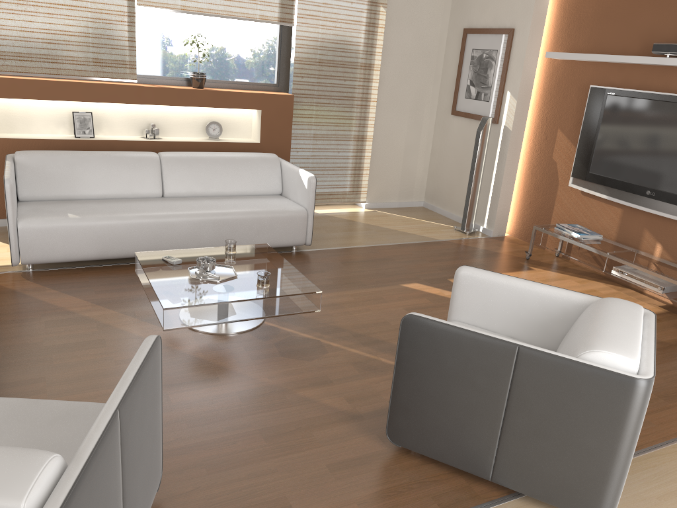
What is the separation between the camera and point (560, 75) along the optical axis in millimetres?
5391

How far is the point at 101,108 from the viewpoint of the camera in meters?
5.20

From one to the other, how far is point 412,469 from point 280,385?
83cm

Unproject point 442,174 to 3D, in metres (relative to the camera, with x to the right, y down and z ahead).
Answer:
(1.18, -0.90, 6.63)

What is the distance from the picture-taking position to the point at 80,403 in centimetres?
202

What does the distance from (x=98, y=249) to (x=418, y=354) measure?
9.05 ft

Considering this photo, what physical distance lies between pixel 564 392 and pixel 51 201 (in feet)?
12.8

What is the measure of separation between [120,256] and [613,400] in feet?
11.2

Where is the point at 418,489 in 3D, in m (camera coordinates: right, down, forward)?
(0.32, 0.93, 2.33)

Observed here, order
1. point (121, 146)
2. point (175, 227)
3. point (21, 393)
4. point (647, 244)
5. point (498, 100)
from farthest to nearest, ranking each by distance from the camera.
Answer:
point (498, 100) > point (121, 146) > point (647, 244) > point (175, 227) > point (21, 393)

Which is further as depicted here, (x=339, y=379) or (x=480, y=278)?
(x=339, y=379)

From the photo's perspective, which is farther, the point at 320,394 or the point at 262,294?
the point at 262,294

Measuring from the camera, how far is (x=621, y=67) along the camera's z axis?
484 cm

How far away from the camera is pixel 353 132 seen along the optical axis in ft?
20.4

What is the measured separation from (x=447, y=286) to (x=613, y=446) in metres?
2.50

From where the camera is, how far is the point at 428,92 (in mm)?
6516

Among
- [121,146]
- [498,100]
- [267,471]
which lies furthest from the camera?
[498,100]

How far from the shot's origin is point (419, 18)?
6175mm

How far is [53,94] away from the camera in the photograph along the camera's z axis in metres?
4.78

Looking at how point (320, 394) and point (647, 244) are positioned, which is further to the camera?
point (647, 244)

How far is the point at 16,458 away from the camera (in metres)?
1.28

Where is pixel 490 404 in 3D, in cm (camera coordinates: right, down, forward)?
(58, 58, 224)

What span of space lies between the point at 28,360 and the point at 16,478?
1.97 metres
